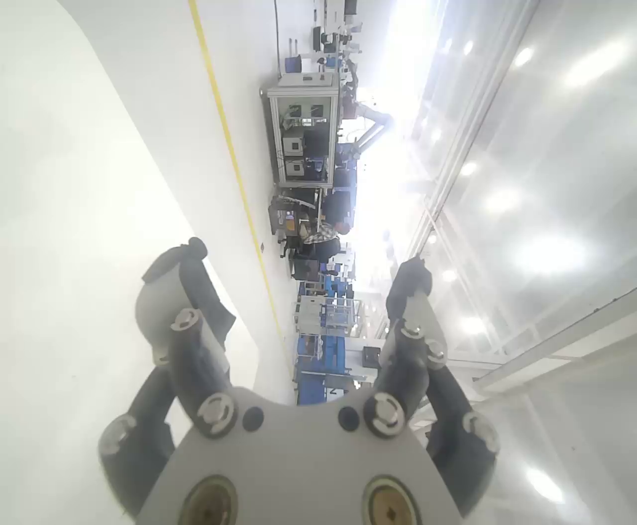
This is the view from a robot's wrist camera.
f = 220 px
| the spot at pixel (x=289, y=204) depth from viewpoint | 11 feet. |
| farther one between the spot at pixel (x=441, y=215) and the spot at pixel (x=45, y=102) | The spot at pixel (x=441, y=215). |
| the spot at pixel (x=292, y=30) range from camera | 12 feet. |
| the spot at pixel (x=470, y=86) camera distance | 15 feet. |
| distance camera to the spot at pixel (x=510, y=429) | 13 feet. |
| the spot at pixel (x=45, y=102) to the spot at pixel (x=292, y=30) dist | 16 feet. |
